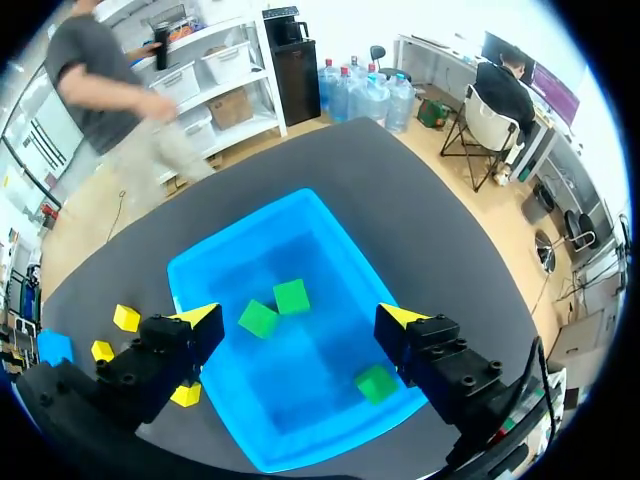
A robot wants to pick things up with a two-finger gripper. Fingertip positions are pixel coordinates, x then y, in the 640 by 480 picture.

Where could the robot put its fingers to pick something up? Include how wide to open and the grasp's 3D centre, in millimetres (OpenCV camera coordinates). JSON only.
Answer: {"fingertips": [[266, 291], [291, 329]], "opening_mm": 50, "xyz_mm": [-31, 80, 212]}

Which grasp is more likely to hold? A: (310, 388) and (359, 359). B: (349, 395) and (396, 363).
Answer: B

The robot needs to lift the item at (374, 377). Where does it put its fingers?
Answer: [[352, 396], [395, 365]]

